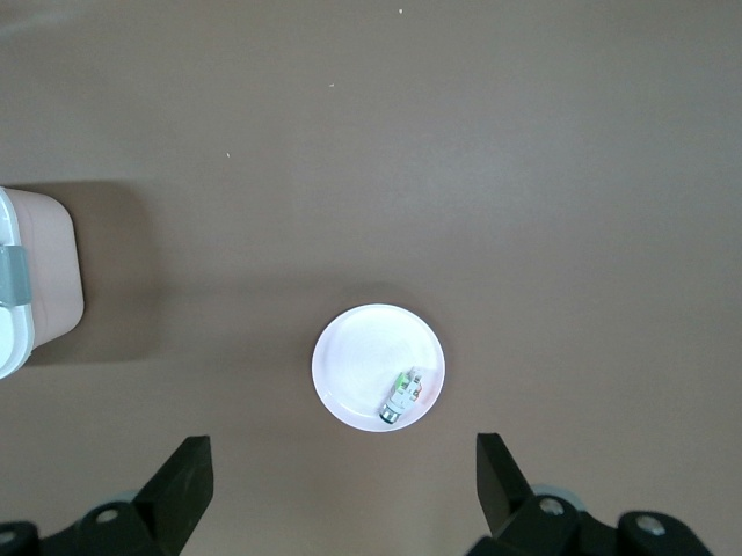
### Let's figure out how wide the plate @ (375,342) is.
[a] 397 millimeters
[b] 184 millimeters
b

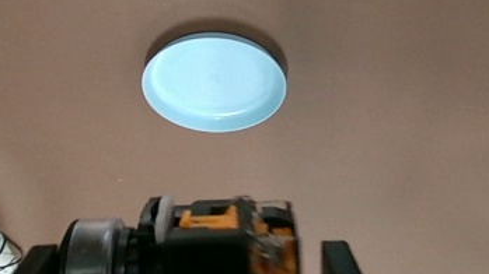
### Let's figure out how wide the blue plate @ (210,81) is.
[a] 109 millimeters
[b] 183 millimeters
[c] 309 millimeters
b

